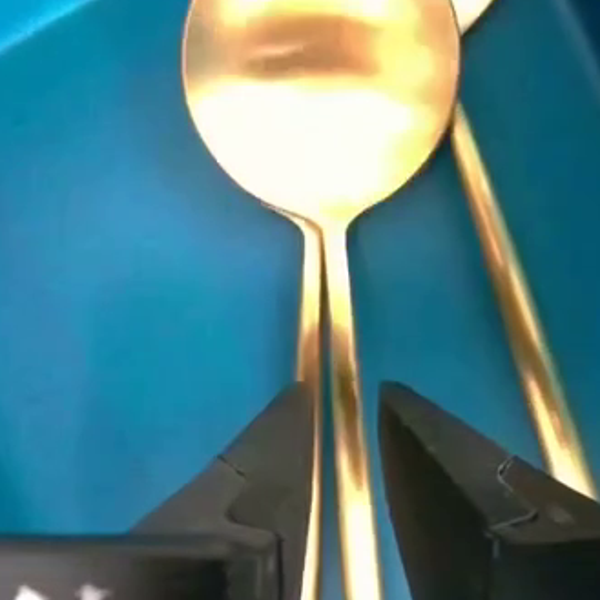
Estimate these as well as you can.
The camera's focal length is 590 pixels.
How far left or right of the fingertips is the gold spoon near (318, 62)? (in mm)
7 mm to the left, more or less.
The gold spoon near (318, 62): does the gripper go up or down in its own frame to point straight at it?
Shift up.
